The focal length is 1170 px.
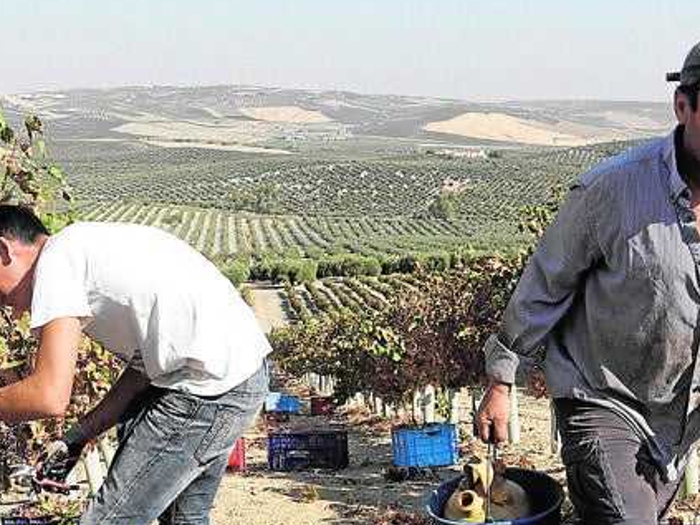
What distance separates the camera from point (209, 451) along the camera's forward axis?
4089 mm

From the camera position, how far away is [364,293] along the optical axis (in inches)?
2891

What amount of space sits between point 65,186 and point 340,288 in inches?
2841

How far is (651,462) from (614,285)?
60cm

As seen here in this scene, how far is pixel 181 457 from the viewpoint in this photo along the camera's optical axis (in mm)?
4007

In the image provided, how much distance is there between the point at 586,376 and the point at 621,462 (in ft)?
0.96

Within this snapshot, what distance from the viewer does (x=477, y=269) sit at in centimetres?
1948

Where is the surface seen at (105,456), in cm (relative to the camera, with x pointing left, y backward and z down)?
(179, -835, 142)

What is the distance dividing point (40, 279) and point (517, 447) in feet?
41.5

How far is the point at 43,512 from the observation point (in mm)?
6160

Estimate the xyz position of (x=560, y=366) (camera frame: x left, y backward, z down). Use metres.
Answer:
(-0.67, -3.96, 0.35)

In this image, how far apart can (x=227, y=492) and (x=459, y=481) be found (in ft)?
22.8

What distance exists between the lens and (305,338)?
124 ft

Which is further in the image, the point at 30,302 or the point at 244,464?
the point at 244,464

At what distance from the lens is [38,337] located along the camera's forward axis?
3756mm

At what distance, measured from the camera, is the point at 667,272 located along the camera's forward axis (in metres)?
3.70

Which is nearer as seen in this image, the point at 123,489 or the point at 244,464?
the point at 123,489

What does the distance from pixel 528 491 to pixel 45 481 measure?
1.80 m

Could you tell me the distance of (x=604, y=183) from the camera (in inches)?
152

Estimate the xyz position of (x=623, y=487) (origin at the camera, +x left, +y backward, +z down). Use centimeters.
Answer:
(-83, -376, 70)
